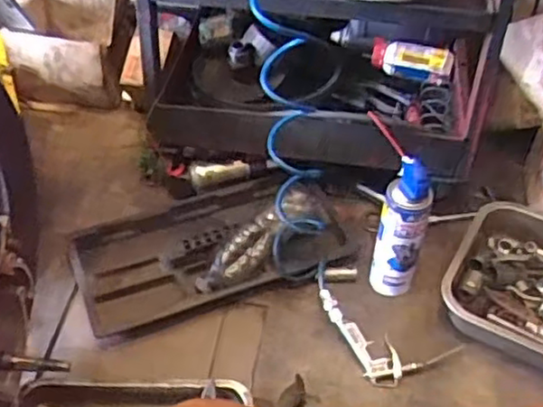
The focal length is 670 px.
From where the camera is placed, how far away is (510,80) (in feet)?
4.184

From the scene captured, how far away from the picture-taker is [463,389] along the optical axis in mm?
979

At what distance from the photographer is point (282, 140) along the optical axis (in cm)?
116.1

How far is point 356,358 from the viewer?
100.7cm

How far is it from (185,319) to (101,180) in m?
0.407

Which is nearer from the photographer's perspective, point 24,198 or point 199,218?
point 24,198

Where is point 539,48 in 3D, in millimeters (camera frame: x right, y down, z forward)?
(484, -280, 1217)

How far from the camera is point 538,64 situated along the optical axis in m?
1.236

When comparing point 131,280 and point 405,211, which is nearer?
point 405,211

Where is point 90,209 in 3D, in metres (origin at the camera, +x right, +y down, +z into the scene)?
(-0.335, 0.012, 1.250)

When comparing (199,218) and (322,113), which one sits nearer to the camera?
(322,113)

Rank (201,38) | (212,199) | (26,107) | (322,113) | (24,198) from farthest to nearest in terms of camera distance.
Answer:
(26,107)
(201,38)
(212,199)
(322,113)
(24,198)

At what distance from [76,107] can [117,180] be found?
0.857 ft

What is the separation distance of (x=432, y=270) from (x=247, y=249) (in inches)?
12.48

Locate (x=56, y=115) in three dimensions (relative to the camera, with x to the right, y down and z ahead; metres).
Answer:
(-0.466, -0.192, 1.466)

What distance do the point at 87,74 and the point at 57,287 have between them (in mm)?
522

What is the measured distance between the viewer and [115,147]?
1.392m

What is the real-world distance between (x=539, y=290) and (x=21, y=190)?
803 mm

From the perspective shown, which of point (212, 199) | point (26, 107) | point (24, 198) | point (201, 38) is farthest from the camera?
point (26, 107)

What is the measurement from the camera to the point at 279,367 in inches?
38.77

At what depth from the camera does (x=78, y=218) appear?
1.229 m

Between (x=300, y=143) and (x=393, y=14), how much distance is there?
0.940 feet

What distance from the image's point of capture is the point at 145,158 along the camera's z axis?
47.66 inches
